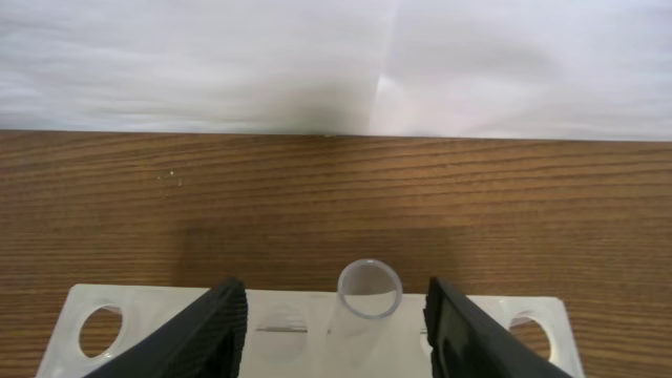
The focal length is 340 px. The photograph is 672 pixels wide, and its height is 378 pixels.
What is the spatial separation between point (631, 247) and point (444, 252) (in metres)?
0.133

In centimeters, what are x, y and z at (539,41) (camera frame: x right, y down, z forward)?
(12.0, -8.9, 20.1)

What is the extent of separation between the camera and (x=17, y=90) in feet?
0.773

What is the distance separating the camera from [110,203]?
242mm

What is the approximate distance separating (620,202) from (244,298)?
0.943ft

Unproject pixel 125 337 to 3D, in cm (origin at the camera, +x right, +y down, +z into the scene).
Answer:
(-6.9, 4.8, 11.2)

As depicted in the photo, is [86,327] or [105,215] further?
[105,215]

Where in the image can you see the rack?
(158, 315)

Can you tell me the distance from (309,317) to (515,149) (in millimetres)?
232

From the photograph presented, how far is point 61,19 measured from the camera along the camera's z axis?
0.188m

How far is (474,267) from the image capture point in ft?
0.746

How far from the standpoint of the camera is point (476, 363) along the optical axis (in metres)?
0.062

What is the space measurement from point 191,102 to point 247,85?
0.152ft

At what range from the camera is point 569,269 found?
0.749 ft

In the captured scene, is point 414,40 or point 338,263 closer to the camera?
point 414,40

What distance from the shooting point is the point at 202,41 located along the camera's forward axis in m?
0.200

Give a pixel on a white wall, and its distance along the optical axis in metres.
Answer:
[336, 63], 0.215 metres

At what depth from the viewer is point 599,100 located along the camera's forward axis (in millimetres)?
243
